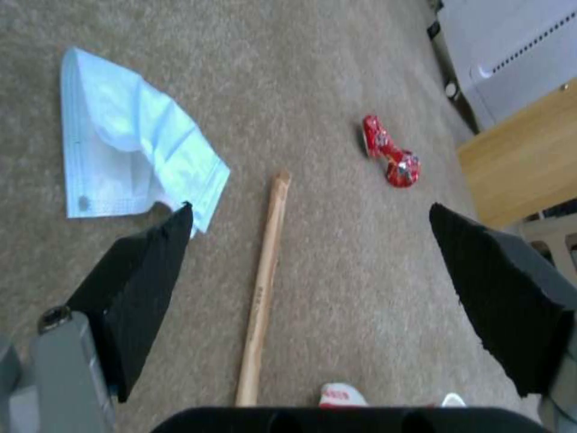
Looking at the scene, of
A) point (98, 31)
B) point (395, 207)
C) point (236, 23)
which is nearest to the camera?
point (98, 31)

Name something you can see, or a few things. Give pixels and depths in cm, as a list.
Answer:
- wooden stick (265,282): 26.6 cm

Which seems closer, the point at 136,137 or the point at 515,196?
the point at 136,137

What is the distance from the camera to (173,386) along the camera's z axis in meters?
0.205

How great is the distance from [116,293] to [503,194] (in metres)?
1.146

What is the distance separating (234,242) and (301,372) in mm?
116

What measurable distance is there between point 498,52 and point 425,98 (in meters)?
0.422

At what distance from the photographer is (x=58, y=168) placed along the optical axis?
19.4 cm

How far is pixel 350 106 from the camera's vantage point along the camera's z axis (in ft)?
1.729

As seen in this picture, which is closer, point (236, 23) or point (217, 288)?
point (217, 288)

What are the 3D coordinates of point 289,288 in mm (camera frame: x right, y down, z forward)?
(0, 57, 305)

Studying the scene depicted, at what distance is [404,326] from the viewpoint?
1.464 ft

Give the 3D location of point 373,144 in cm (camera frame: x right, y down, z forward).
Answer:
(14.2, -8.9, 49.1)

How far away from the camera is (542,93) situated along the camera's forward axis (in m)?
1.226

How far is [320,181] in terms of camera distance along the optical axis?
0.396 metres

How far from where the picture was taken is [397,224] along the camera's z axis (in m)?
0.528

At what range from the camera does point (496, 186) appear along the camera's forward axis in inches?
37.64

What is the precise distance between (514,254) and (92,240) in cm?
22.9
